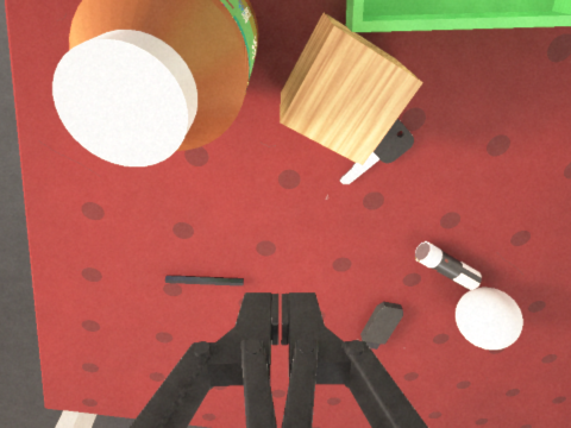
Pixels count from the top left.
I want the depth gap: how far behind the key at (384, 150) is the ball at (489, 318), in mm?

approx. 34 mm

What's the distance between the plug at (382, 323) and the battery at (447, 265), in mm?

approx. 73 mm

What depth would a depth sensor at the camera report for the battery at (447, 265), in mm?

approx. 249 mm

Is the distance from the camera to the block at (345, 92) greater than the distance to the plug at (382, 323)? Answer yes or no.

no

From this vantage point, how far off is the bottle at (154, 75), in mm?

approx. 86 mm

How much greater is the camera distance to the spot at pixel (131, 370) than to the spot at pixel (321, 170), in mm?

approx. 106 mm

